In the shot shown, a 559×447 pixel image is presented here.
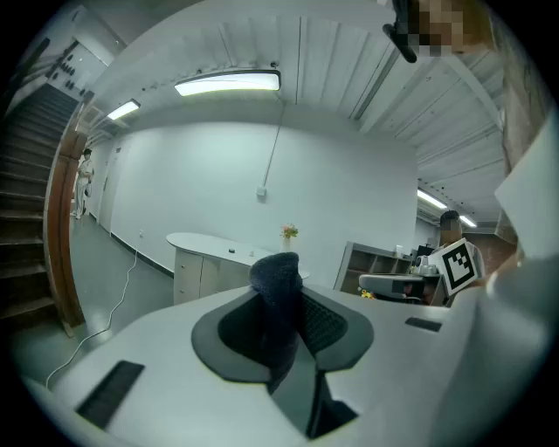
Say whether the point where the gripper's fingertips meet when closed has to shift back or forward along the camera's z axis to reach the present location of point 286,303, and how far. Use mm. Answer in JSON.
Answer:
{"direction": "back", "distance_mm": 23}

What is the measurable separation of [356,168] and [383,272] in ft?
3.98

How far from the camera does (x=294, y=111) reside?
1354 millimetres

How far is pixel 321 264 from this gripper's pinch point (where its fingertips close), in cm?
135.6

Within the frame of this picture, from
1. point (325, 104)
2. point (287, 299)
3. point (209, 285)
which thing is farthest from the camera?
point (325, 104)

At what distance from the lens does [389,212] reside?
4.243ft

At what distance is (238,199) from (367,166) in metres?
1.53

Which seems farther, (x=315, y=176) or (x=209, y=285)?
(x=315, y=176)

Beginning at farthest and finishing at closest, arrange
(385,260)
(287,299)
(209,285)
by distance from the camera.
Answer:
1. (385,260)
2. (209,285)
3. (287,299)

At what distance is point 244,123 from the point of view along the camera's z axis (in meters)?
1.37

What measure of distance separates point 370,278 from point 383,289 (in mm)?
26

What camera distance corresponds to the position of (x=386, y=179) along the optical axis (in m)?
1.30

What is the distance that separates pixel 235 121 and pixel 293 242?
64.15 inches

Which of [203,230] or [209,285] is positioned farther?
[203,230]

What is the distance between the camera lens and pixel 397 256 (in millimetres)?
1173

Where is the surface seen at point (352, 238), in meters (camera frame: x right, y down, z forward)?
(0.797, 0.186, 1.313)

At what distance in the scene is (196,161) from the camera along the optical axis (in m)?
1.39

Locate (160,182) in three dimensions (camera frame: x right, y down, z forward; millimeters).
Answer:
(-1637, -549, 1410)

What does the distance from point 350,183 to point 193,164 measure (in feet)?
6.15

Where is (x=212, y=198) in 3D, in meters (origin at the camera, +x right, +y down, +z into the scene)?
(-0.745, -0.260, 1.378)

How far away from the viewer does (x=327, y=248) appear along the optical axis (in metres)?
1.32

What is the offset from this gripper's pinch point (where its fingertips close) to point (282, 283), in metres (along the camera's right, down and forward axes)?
(-0.005, -0.011, -0.024)

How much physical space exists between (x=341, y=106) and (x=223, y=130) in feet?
4.97

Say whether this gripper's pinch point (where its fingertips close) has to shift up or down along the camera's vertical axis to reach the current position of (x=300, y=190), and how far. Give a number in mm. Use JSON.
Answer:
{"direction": "up", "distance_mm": 377}

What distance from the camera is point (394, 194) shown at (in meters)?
1.29

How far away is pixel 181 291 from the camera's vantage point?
833mm
